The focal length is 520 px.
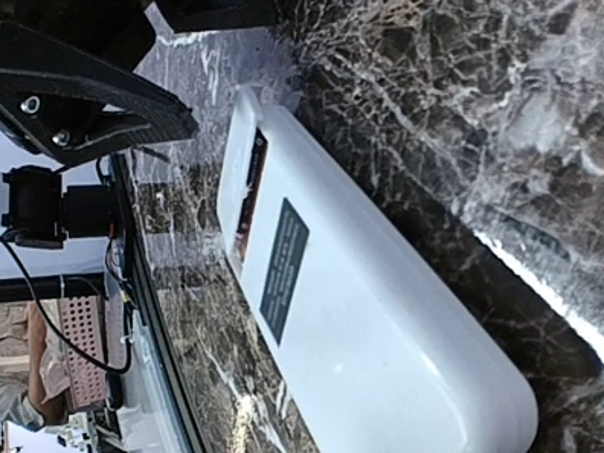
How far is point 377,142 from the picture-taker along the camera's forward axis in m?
0.13

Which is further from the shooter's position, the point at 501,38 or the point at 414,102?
the point at 414,102

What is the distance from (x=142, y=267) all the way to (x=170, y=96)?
35.7 cm

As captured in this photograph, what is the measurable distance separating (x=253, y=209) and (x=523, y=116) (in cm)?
8.5

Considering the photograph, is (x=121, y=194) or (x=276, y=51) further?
(x=121, y=194)

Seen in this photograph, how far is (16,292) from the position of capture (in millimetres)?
800

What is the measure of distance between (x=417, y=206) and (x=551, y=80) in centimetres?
4.3

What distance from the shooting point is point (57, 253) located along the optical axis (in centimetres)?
81.0

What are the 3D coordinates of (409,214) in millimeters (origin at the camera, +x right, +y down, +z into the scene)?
(24, -3, 116)

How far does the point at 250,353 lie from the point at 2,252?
72.8cm

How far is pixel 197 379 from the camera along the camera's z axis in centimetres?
30.5

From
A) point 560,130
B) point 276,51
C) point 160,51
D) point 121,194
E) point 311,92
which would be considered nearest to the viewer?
point 560,130

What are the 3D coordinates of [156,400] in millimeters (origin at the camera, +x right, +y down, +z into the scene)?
(-132, 151, 434)

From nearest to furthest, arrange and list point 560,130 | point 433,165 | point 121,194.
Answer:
point 560,130 → point 433,165 → point 121,194

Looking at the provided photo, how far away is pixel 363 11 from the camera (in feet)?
0.43

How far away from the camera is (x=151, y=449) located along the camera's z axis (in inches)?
19.95

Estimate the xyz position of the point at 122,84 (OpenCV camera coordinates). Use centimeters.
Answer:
(-5.3, -4.2, 14.5)

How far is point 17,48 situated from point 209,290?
155mm

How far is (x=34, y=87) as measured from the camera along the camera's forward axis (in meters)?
0.15

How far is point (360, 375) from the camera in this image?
0.10 m

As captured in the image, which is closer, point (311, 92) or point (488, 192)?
point (488, 192)

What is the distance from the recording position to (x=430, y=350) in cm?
8.2

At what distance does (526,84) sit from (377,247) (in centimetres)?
4.3
